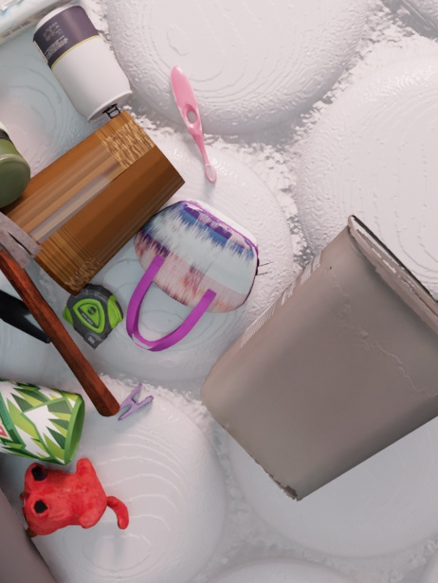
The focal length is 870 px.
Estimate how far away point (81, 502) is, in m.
0.977
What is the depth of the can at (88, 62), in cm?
93.6
